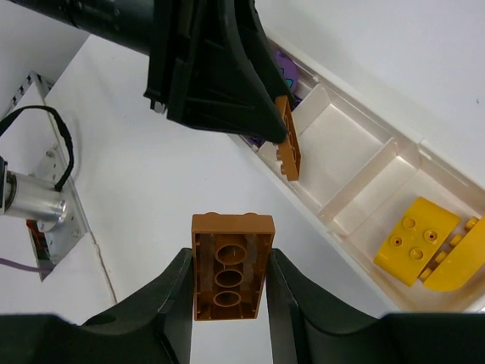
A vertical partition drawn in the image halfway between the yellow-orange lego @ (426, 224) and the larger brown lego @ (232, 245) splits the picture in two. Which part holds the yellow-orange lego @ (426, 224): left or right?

right

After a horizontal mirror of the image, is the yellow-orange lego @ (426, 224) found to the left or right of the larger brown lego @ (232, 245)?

left

